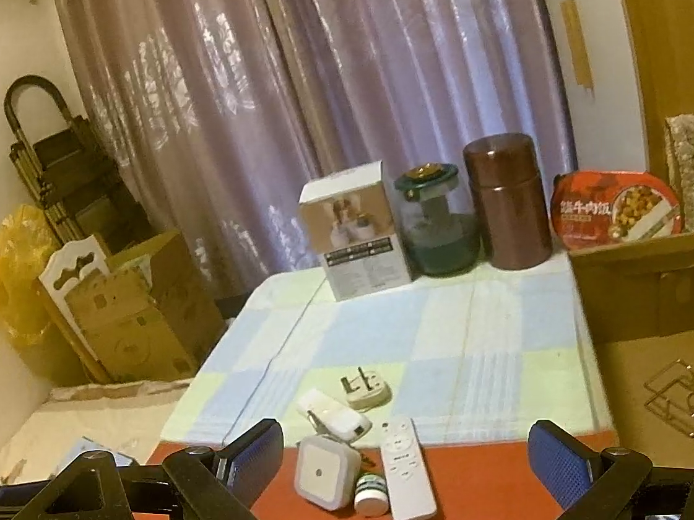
Is the white remote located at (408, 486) or the box located at (347, 212) bigger in real life?
1. the white remote
2. the box
2.
Can you tell whether the brown canister is farther from the camera or closer to it than the white remote?
1. closer
2. farther
2.
Should the brown canister go left or right if it is to be horizontally centred in this photo?
1. left
2. right
1.
The box located at (347, 212) is fixed in place; which horizontal direction should the brown canister be shifted to reach it?
1. left
2. right
1.
which way does the white remote move in the image to get to the brown canister, up or down?
1. down
2. up
2.
Picture-wise, does getting the box located at (347, 212) to the white remote require moving it down or up?
1. down
2. up
1.
i need to know: does the box located at (347, 212) go farther from the camera or closer to the camera when it's moved to the white remote?
1. closer
2. farther
1.
